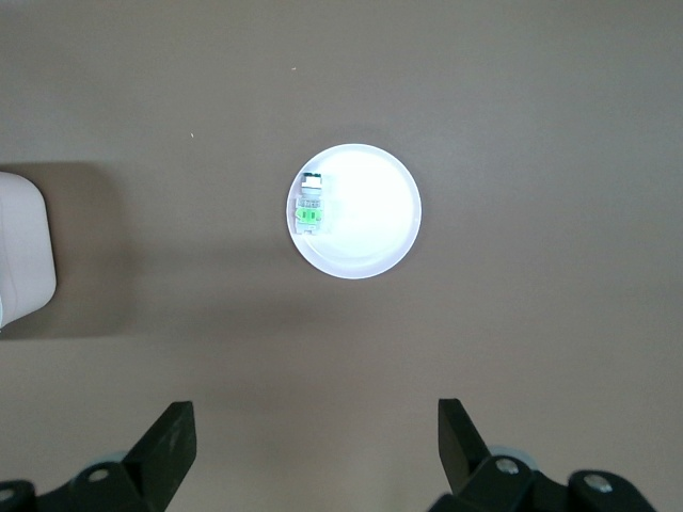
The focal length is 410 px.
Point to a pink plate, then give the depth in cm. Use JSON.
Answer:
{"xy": [374, 228], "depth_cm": 58.3}

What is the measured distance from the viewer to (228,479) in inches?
25.53

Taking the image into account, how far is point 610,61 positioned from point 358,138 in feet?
1.160

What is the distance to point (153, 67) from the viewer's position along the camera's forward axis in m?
0.560

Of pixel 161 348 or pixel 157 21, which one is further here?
pixel 161 348

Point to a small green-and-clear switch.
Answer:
[311,204]

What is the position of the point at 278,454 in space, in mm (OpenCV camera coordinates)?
(-103, 308, 641)

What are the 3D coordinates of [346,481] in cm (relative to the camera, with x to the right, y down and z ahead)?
(0.3, 35.2, 64.5)

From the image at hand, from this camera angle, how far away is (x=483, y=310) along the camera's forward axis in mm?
601

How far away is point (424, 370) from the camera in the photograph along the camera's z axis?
2.021 feet

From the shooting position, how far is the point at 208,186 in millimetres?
582

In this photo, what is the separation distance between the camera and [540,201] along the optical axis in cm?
57.7

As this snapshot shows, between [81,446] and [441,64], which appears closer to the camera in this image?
[441,64]

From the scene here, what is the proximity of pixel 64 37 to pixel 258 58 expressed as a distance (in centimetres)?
26.6

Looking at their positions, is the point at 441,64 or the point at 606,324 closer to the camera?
the point at 441,64

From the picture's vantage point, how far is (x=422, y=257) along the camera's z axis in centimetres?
59.1

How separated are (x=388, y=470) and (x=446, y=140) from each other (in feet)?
1.658

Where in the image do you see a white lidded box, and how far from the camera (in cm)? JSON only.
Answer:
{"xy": [21, 251], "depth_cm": 51.1}

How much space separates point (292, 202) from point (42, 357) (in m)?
0.455

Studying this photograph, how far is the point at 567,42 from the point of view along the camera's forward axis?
1.792 feet
